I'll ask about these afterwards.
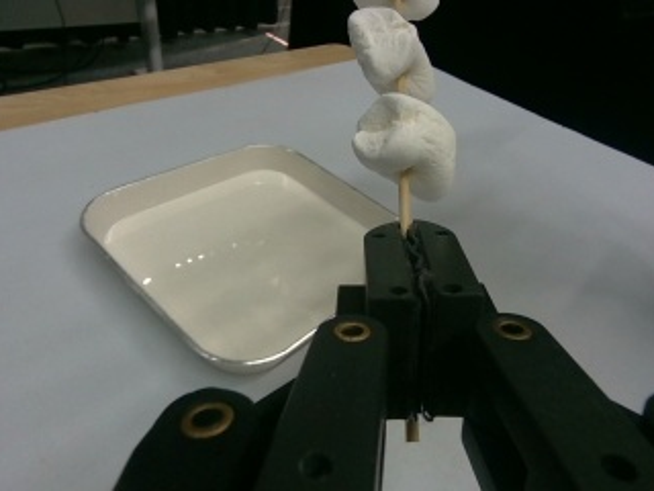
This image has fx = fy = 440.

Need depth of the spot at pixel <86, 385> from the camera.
around 19.5 cm
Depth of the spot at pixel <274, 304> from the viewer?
around 23.9 cm
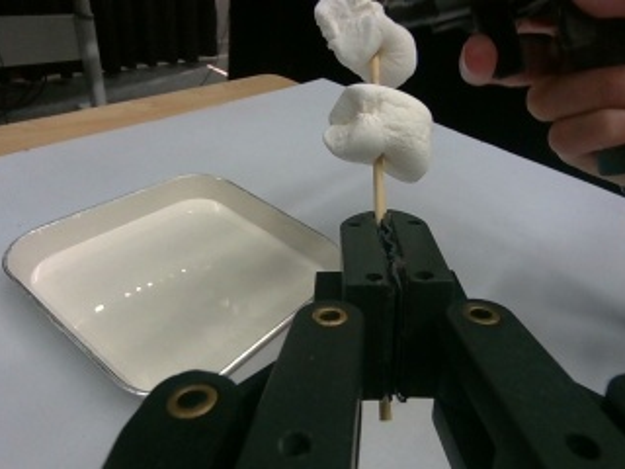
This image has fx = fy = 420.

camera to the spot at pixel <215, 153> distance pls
around 39.4 cm
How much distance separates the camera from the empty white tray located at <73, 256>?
around 26.2 cm
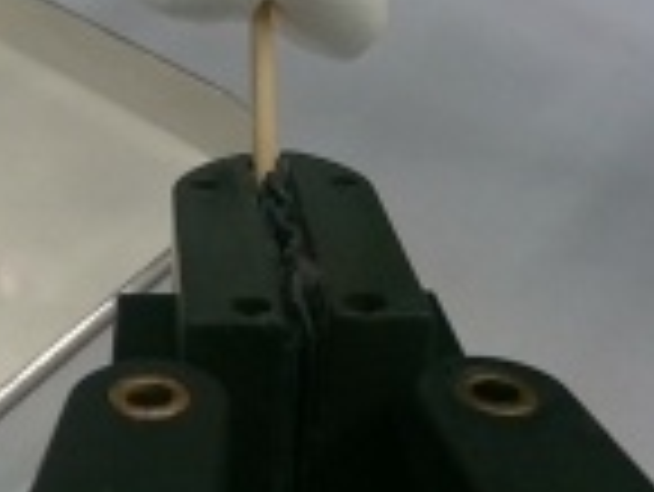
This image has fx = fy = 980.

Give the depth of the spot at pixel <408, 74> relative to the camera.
around 33.3 cm
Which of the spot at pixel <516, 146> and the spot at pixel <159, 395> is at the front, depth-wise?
the spot at pixel <159, 395>
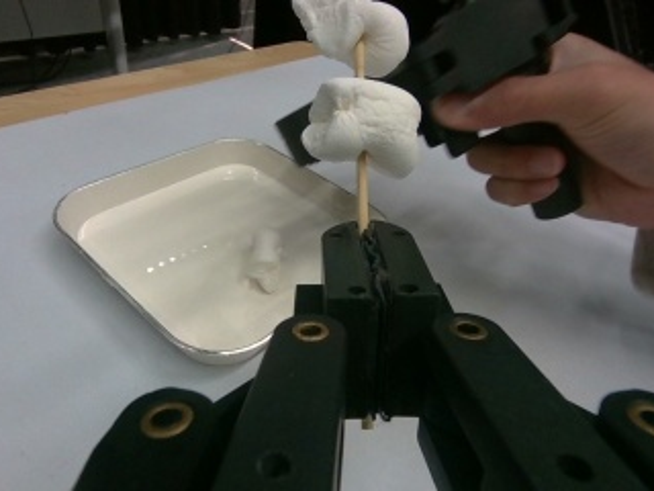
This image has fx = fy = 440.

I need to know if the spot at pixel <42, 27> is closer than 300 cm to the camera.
yes
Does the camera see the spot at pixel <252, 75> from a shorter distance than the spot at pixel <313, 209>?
no
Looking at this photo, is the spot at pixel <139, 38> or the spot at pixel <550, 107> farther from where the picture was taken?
the spot at pixel <139, 38>
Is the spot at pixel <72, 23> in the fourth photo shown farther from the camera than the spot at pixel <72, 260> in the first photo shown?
yes
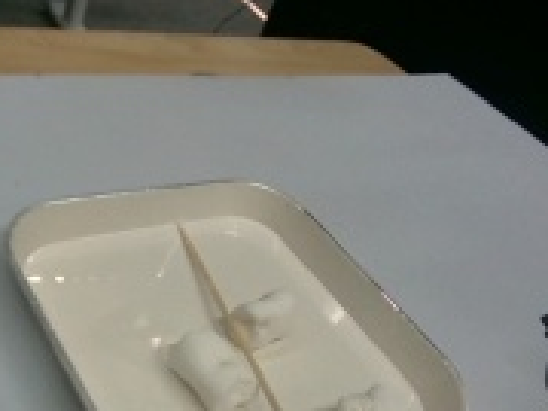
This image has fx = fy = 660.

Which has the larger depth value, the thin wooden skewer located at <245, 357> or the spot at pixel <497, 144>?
the spot at pixel <497, 144>
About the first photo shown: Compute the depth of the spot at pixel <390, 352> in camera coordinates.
around 7.8 cm
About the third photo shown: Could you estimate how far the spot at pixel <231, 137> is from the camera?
around 26.8 cm
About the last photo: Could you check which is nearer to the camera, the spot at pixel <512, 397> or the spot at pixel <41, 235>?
the spot at pixel <41, 235>
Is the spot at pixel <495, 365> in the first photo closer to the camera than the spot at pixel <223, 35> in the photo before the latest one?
yes
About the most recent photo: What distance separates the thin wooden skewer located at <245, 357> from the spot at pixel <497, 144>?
around 36.2 cm
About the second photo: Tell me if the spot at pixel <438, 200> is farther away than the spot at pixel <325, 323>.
yes
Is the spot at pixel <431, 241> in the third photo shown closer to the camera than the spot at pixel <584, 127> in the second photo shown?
no
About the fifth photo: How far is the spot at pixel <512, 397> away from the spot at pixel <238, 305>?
around 13.2 cm
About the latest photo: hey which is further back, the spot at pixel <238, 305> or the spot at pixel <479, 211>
the spot at pixel <479, 211>
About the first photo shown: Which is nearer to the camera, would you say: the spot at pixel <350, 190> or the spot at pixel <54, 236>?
the spot at pixel <54, 236>
